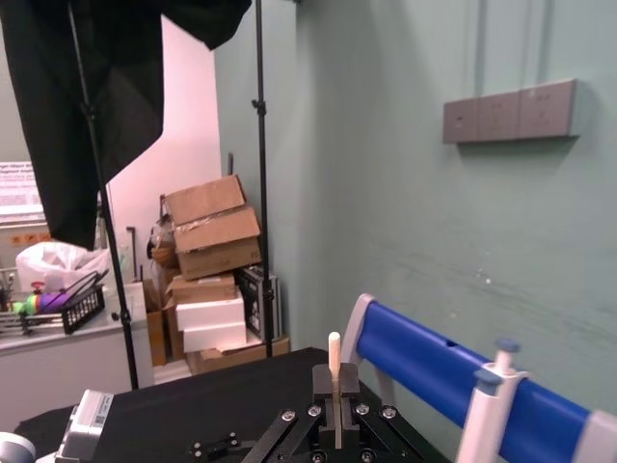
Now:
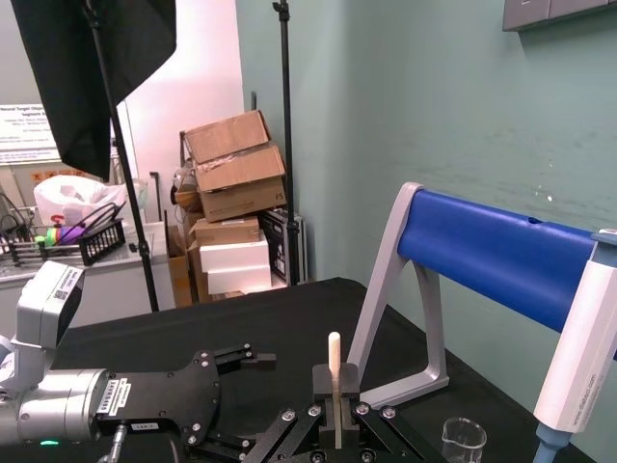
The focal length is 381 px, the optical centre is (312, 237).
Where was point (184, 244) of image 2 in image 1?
[159, 299]
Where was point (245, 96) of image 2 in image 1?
[222, 157]
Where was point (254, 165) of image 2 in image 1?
[230, 226]
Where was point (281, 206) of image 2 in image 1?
[257, 264]
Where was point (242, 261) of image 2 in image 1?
[218, 319]
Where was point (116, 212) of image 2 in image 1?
[97, 279]
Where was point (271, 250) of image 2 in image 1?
[246, 307]
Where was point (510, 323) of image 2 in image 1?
hidden
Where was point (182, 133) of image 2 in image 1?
[162, 196]
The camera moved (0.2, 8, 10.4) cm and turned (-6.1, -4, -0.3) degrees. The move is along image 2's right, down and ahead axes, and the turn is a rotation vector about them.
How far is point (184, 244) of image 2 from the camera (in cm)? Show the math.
In image 1: (159, 299)
Lens distortion: small
With the camera's turn undone = (159, 299) rotated by (6.1, 4, 0.3) degrees = (190, 256)
Parallax in y = 256 − 244 = 12 px
Pixels from centre = 256 − 237 = 19 px
Depth = (focal length × move down − pixels from centre × move ahead) ÷ parallax = (381 × 8 − 19 × 10.4) ÷ 12 = (3048 − 197.6) ÷ 12 = 2850.4 ÷ 12 = 237.5 cm
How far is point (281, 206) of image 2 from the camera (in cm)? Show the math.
In image 1: (257, 264)
Lens distortion: small
With the camera's turn undone = (257, 264) rotated by (6.1, 4, 0.3) degrees = (284, 223)
Parallax in y = 223 − 206 = 17 px
Pixels from centre = 223 − 237 = -14 px
Depth = (focal length × move down − pixels from centre × move ahead) ÷ parallax = (381 × 8 − (-14) × 10.4) ÷ 17 = (3048 − (-145.6)) ÷ 17 = 3193.6 ÷ 17 = 187.9 cm
